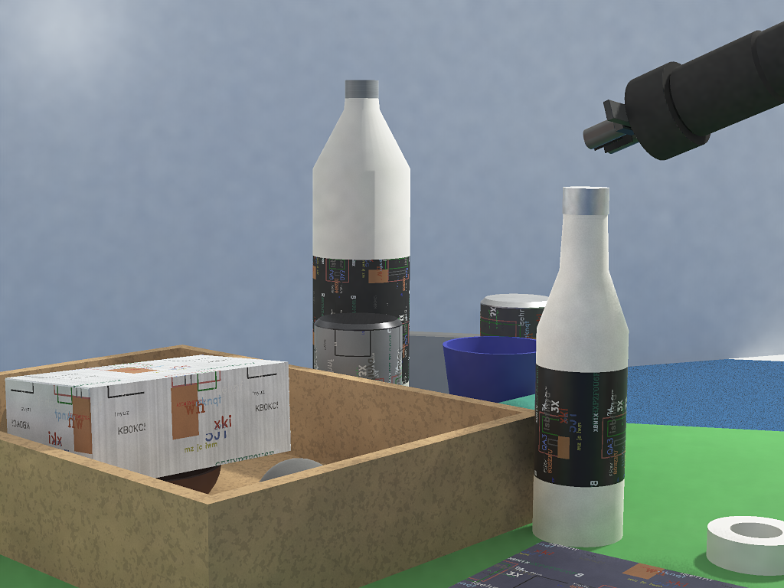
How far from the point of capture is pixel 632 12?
193.19 inches

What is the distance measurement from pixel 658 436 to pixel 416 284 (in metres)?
3.570

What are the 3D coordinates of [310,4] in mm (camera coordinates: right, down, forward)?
(-283, -1002, 4406)

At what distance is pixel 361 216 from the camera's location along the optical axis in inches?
43.45

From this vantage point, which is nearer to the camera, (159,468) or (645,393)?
(159,468)

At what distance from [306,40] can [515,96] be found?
2.768ft

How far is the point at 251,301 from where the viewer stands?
445.1 cm

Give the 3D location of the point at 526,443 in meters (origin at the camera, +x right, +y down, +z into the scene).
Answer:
(0.091, 0.101, 0.860)

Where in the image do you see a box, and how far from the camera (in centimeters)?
(158, 412), 81.2 centimeters

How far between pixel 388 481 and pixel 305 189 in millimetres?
3764

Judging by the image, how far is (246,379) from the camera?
867 millimetres

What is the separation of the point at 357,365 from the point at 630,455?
0.240 m

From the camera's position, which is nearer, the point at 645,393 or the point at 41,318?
the point at 41,318

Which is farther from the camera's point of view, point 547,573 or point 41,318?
point 41,318

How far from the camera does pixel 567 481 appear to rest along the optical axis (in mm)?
820

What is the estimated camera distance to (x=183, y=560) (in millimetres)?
674

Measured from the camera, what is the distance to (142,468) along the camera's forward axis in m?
0.804

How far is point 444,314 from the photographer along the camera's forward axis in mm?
4749
